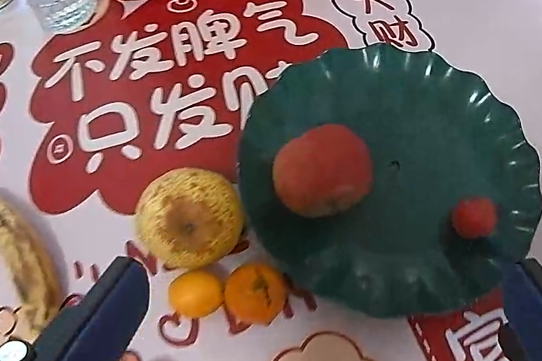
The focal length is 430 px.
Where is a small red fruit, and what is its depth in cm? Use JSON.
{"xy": [472, 217], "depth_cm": 28.9}
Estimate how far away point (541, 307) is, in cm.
8.5
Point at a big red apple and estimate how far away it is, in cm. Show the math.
Location: (322, 168)
Opposite edges: (273, 188), (370, 156)
Apparent span = √((370 − 273)² + (188 − 156)²) = 102 px
Physical span ≈ 6.8 cm
Depth = focal length × physical span ÷ apparent span = 430 × 6.8 ÷ 102 = 28.7 cm
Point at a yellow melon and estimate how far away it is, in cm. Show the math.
Location: (191, 219)
Opposite edges: (189, 167), (189, 269)
Apparent span = 269 − 167 = 102 px
Physical span ≈ 6.5 cm
Depth = focal length × physical span ÷ apparent span = 430 × 6.5 ÷ 102 = 27.4 cm
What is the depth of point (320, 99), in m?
0.359
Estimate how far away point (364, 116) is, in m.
0.360
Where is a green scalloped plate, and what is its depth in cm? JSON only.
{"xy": [436, 114], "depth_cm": 36.5}
